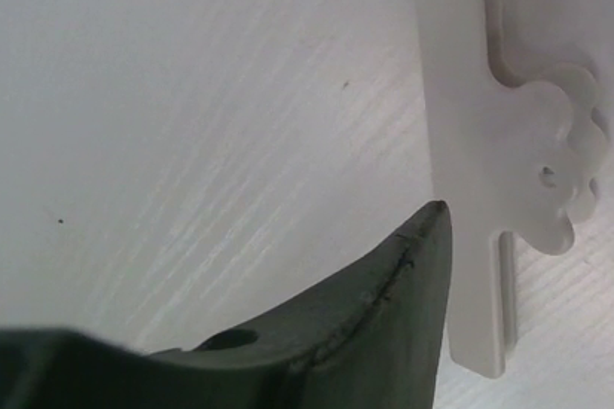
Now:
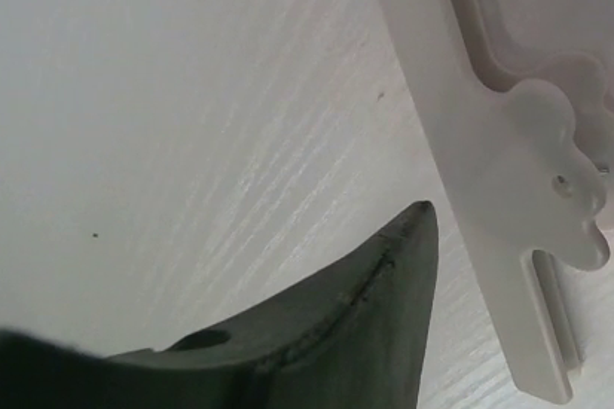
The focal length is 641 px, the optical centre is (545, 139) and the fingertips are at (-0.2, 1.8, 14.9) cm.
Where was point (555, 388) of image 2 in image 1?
[491, 363]
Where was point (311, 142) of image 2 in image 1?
[279, 127]
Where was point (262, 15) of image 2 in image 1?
[242, 11]
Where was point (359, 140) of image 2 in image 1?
[323, 125]
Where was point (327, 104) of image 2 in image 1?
[296, 92]
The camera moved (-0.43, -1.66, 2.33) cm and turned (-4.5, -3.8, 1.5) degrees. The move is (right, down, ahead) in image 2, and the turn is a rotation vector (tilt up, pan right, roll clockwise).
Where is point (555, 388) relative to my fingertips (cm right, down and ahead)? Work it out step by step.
In image 1: (491, 363)
Lens distortion: small
Without the rotation = (491, 363) rotated by (4.5, 3.8, -1.5) degrees = (539, 308)
Shift in y = 308 − 388 = -80 px
Pixels from centre = 308 − 139 = 169 px
Depth = (focal length × move down − pixels from centre × move ahead) / shift = (641 × (-1.66) − 169 × 2.33) / (-80) = (-1064.06 − 393.77) / (-80) = -1457.83 / (-80) = 18.2 cm
Right of the camera = (x − centre x) × depth / focal length = (555 − 545) × 18.2 / 641 = 0.3 cm
Down from the camera = (y − centre y) × depth / focal length = (388 − 139) × 18.2 / 641 = 7.1 cm
From the fingertips = (right, down, depth) − fingertips = (0.3, 7.1, 18.2) − (-0.2, 1.8, 14.9) = (0.5, 5.3, 3.3) cm
If I closed now, would that point be between the fingertips? no
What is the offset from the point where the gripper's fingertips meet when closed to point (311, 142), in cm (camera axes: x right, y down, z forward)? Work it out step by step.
In image 1: (279, 127)
Lens distortion: small
Without the rotation = (279, 127) rotated by (4.5, 3.8, -1.5) degrees = (326, 84)
Shift in y = 84 − 142 = -58 px
Pixels from centre = 84 − 139 = -55 px
Depth = (focal length × move down − pixels from centre × move ahead) / shift = (641 × (-1.66) − (-55) × 2.33) / (-58) = (-1064.06 − (-128.15)) / (-58) = -935.91 / (-58) = 16.1 cm
Right of the camera = (x − centre x) × depth / focal length = (311 − 545) × 16.1 / 641 = -5.9 cm
Down from the camera = (y − centre y) × depth / focal length = (142 − 139) × 16.1 / 641 = 0.1 cm
From the fingertips = (right, down, depth) − fingertips = (-5.9, 0.1, 16.1) − (-0.2, 1.8, 14.9) = (-5.7, -1.7, 1.2) cm
If I closed now, would that point be between the fingertips? no
